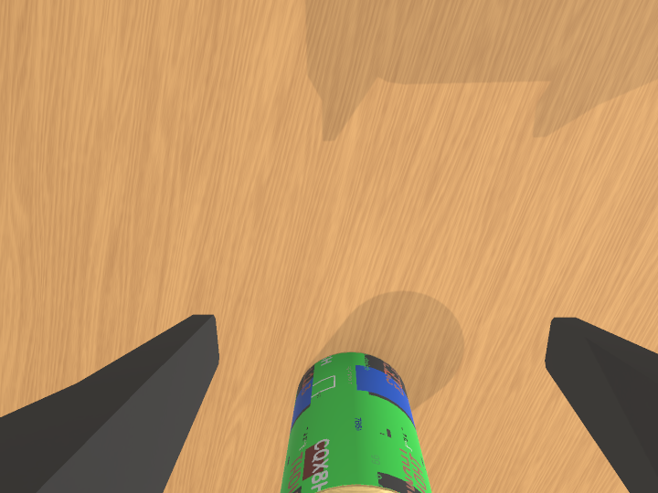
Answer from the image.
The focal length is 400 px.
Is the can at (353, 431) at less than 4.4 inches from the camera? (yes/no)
no
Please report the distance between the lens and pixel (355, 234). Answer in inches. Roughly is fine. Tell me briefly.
Depth: 9 inches.
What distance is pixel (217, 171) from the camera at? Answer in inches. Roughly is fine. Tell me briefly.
I'd say 9 inches.
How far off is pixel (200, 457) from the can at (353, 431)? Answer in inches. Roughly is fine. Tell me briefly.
That's roughly 6 inches.
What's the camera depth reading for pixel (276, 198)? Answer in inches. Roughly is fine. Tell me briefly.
I'd say 9 inches.
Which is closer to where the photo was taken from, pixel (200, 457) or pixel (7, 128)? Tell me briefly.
pixel (7, 128)
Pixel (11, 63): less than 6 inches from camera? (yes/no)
no
